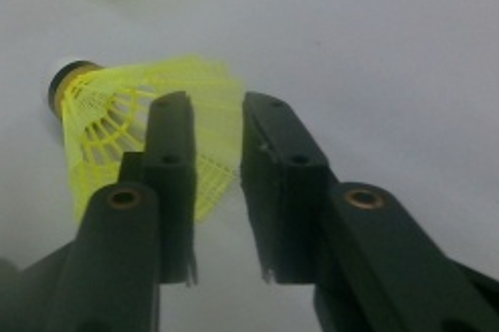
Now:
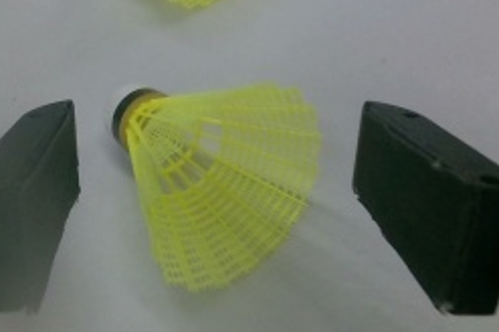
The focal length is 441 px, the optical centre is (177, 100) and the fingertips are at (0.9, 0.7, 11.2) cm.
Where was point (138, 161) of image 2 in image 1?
[68, 131]
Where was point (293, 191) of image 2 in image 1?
[222, 163]
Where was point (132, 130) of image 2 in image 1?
[66, 101]
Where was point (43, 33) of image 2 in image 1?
out of view
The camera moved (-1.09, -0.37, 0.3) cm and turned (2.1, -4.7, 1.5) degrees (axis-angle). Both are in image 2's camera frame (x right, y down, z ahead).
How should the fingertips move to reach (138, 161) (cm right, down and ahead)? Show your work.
In image 1: (68, 131)
Lens distortion: small
Without the rotation = (68, 131) rotated by (-2.1, 4.7, -1.5) degrees = (106, 149)
Shift in x = 106 − 138 = -32 px
Pixels from centre = 106 − 177 = -71 px
Depth = (focal length × move right − pixels from centre × move ahead) / shift = (441 × (-1.09) − (-71) × 0.3) / (-32) = (-480.69 − (-21.3)) / (-32) = -459.39 / (-32) = 14.4 cm
Right of the camera = (x − centre x) × depth / focal length = (138 − 177) × 14.4 / 441 = -1.3 cm
Down from the camera = (y − centre y) × depth / focal length = (161 − 100) × 14.4 / 441 = 2.0 cm
Offset = (right, down, depth) − fingertips = (-1.3, 2.0, 14.4) − (0.9, 0.7, 11.2) = (-2.2, 1.3, 3.2) cm
Between the fingers? no
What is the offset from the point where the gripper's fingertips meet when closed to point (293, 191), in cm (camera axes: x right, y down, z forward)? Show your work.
In image 1: (222, 163)
Lens distortion: small
Without the rotation = (222, 163) rotated by (-2.1, 4.7, -1.5) degrees = (261, 179)
Shift in x = 261 − 293 = -32 px
Pixels from centre = 261 − 177 = 84 px
Depth = (focal length × move right − pixels from centre × move ahead) / shift = (441 × (-1.09) − 84 × 0.3) / (-32) = (-480.69 − 25.2) / (-32) = -505.89 / (-32) = 15.8 cm
Right of the camera = (x − centre x) × depth / focal length = (293 − 177) × 15.8 / 441 = 4.2 cm
Down from the camera = (y − centre y) × depth / focal length = (191 − 100) × 15.8 / 441 = 3.3 cm
Offset = (right, down, depth) − fingertips = (4.2, 3.3, 15.8) − (0.9, 0.7, 11.2) = (3.3, 2.6, 4.6) cm
Between the fingers? no
